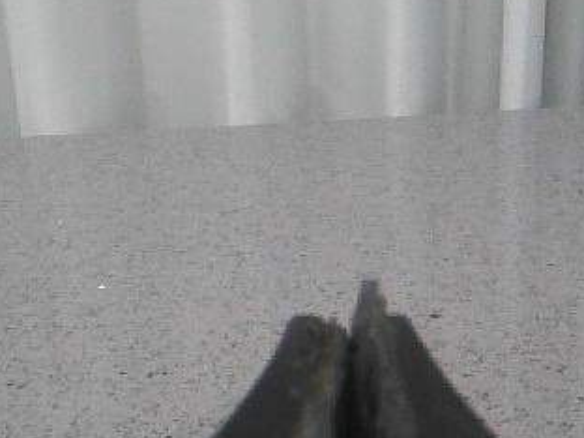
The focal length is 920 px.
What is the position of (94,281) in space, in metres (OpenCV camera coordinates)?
(-0.112, 0.035, 0.537)

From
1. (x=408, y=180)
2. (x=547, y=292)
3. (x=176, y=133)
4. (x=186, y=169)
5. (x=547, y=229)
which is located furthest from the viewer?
(x=176, y=133)

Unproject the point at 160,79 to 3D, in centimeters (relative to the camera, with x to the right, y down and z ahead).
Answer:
(-11.4, -12.1, 79.7)

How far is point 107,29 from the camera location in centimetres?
77.0

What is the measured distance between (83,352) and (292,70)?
38.8 centimetres

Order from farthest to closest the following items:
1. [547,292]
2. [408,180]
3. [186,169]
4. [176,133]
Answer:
[176,133]
[186,169]
[408,180]
[547,292]

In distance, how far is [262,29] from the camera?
0.76 m

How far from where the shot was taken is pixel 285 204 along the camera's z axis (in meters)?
0.62

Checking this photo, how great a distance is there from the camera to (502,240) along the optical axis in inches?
21.88

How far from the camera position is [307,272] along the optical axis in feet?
1.75

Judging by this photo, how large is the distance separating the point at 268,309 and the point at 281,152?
246 millimetres

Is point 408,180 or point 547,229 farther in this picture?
point 408,180

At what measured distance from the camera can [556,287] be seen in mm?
499

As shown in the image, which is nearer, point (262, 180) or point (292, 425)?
point (292, 425)

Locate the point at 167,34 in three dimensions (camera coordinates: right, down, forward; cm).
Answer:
(-10.5, -15.6, 77.8)

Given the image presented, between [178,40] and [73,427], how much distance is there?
43.7cm

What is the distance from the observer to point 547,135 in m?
0.73

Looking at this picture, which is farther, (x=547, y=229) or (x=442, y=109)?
(x=442, y=109)

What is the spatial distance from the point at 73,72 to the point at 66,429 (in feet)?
1.40

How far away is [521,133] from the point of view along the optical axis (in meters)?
0.73

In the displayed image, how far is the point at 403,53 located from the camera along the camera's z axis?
30.18 inches

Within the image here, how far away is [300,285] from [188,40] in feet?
1.09

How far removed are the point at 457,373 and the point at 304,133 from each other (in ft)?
1.19
